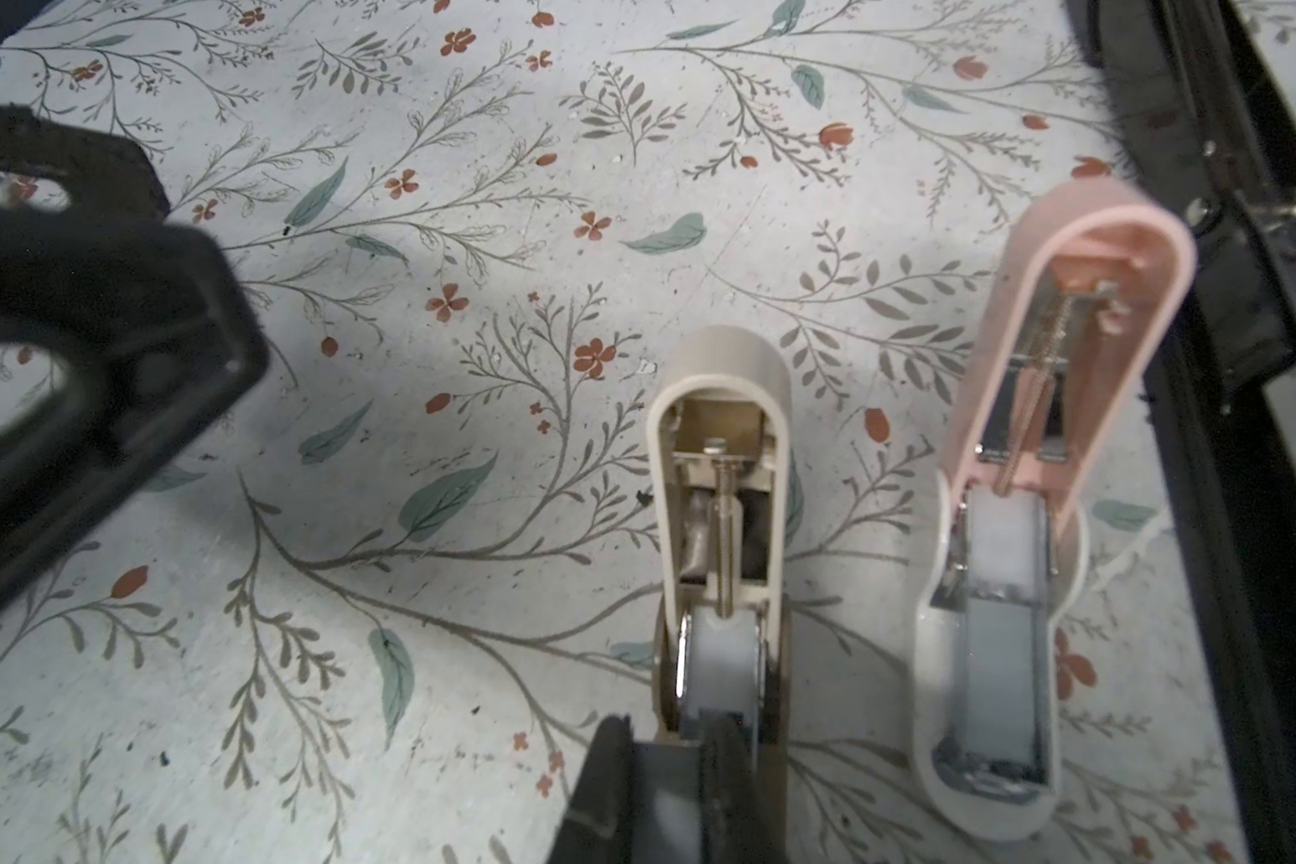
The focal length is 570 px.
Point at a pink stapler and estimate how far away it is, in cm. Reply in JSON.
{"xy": [1093, 279], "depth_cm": 8.7}
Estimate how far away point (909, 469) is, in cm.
14.4
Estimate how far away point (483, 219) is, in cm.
20.4
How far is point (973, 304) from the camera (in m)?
0.161
